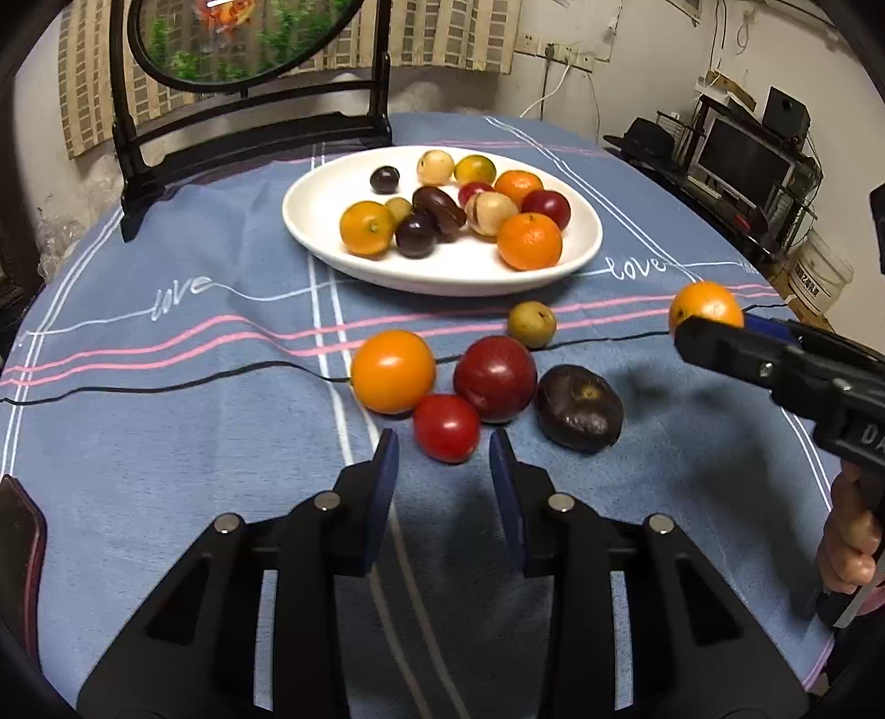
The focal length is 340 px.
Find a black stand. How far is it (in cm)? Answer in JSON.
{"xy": [315, 130], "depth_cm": 33.8}
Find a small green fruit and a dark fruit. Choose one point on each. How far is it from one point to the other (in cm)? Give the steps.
Small green fruit: pixel (532, 321), depth ≈ 17.5 cm
Dark fruit: pixel (579, 408), depth ≈ 14.3 cm
Gap across the image ≈ 4.4 cm
Depth gap = 17.5 - 14.3 = 3.2 cm
Total distance = √(gap across the image² + depth gap²) = √(4.4² + 3.2²) = 5.4 cm
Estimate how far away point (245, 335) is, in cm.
15.9
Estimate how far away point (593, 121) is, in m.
1.010
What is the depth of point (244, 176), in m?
0.324
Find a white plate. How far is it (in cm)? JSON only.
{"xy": [348, 173], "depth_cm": 28.7}
